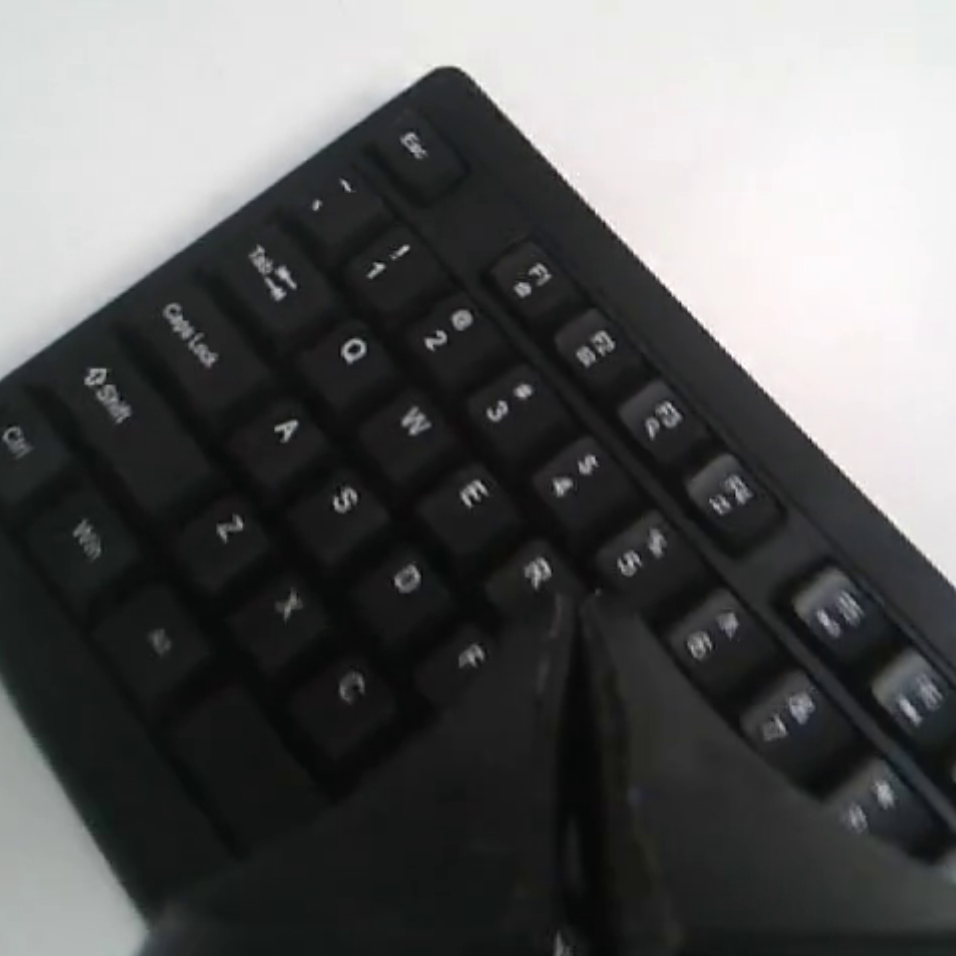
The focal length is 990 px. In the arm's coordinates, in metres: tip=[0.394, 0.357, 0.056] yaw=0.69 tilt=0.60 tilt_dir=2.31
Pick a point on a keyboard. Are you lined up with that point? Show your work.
Keyboard: at (239, 532)
Spot straight below the gripper: (575, 705)
Offset right in the picture: about -0.060 m
Offset up in the picture: about 0.029 m
Picture right, in the arm's axes = (cos(yaw), sin(yaw)) = (cos(0.69), sin(0.69)) = (0.771, 0.637)
Picture up, in the arm's axes = (-sin(yaw), cos(yaw)) = (-0.637, 0.771)
Move = offset right * picture right + offset up * picture up = -0.060 * (0.771, 0.637) + 0.029 * (-0.637, 0.771) = (-0.065, -0.016) m
Goal = tip + move = (0.394, 0.357) + (-0.065, -0.016) = (0.329, 0.341) m
Length of the move = sqrt((-0.065)^2 + (-0.016)^2) = 0.067 m
Lined up (within 0.02 m)? 0.067 >= 0.02, so no
